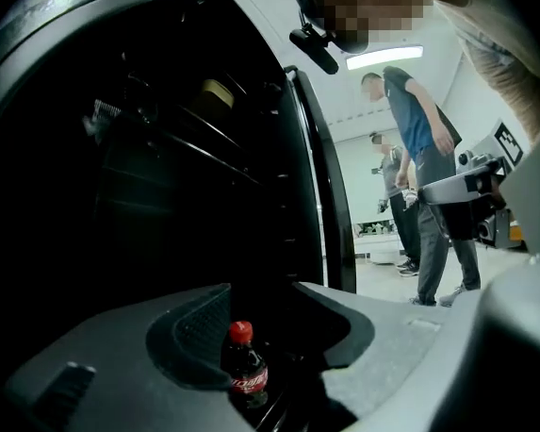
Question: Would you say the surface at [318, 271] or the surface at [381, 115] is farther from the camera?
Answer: surface at [381, 115]

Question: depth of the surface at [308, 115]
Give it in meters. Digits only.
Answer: 0.3

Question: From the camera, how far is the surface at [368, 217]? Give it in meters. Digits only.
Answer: 2.6

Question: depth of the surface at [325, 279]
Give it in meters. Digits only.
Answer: 0.3

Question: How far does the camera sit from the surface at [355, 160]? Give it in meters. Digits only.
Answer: 2.8

